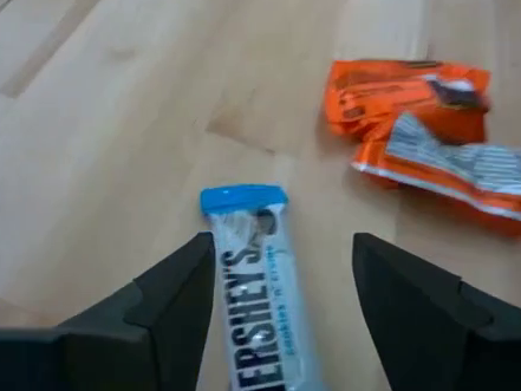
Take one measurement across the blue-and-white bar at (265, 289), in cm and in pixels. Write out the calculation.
Actual size: about 2.5 cm
Edge pixels: (224, 296), (298, 284)
Size in the image = sqrt((298 - 224)^2 + (296 - 284)^2) = 75 px
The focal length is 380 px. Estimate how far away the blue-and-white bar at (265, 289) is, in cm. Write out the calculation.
Distance from the camera = focal length * actual size / size in the image = 380 * 2.5 / 75 = 12.7 cm
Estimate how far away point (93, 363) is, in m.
0.041
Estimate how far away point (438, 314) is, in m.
0.065
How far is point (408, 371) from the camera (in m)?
0.076
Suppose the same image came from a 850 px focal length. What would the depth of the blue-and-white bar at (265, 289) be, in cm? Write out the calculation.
Distance from the camera = focal length * actual size / size in the image = 850 * 2.5 / 75 = 28.3 cm
